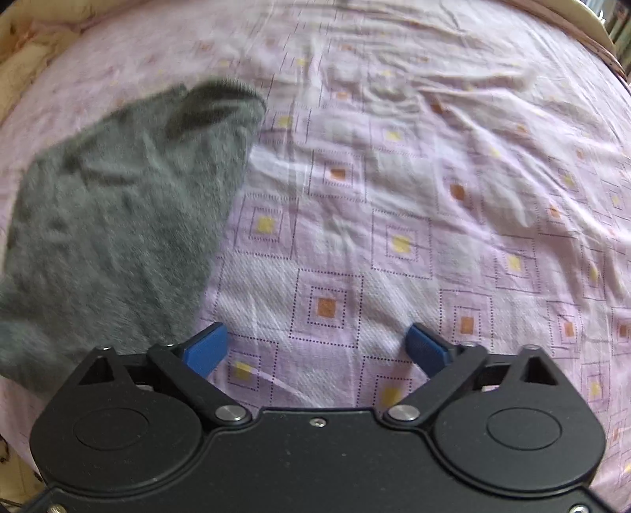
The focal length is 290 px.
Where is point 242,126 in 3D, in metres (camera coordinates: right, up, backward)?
(-0.050, 0.087, -0.173)

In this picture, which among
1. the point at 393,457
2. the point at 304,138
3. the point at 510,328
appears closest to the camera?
the point at 393,457

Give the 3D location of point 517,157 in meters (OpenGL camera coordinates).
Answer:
(0.156, 0.080, -0.184)

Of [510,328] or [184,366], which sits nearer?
[184,366]

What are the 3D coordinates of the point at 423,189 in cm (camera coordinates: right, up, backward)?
(6.6, 4.5, -17.6)

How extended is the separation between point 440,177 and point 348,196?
0.065 meters

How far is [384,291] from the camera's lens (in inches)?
6.11

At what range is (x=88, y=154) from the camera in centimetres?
17.0

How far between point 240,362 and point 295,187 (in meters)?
0.108

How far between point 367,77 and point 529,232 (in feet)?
0.576

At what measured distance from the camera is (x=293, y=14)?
0.255 metres

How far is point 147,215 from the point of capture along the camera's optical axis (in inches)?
6.03

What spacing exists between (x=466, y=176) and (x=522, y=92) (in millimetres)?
166

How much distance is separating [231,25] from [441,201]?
0.308m

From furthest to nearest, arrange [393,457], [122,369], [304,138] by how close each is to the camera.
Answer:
[304,138] > [122,369] > [393,457]

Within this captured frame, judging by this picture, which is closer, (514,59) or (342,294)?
(342,294)

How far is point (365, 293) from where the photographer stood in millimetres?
155

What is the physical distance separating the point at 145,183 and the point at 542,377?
215 millimetres

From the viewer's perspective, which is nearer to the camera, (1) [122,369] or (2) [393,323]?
(1) [122,369]

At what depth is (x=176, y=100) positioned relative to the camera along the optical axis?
18.2cm

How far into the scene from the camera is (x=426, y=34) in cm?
24.3

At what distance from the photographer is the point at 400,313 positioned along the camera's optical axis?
0.151 meters

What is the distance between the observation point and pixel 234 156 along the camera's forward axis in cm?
16.5
